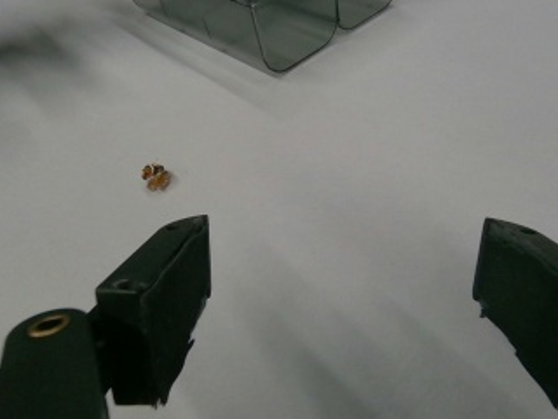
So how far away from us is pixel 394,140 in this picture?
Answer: Pixel 394,140 sits about 18 cm away.
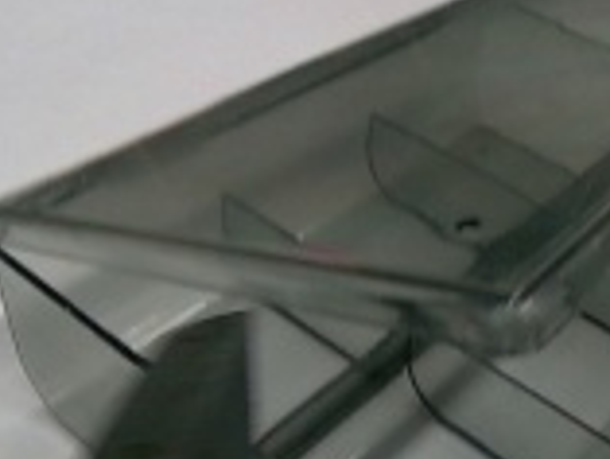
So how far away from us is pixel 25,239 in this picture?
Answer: Pixel 25,239 sits about 17 cm away.
